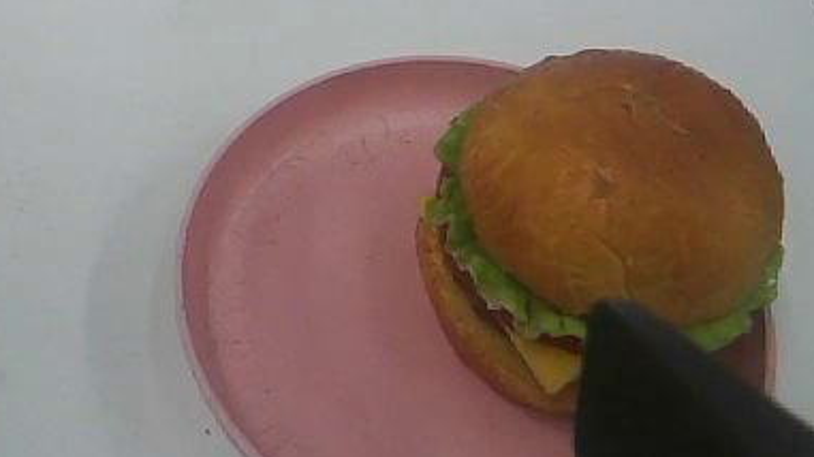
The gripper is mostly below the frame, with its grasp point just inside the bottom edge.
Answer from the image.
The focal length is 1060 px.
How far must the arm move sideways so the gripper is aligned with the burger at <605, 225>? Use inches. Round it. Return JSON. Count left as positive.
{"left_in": -3}

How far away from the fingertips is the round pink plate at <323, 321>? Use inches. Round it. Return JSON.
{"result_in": 11}

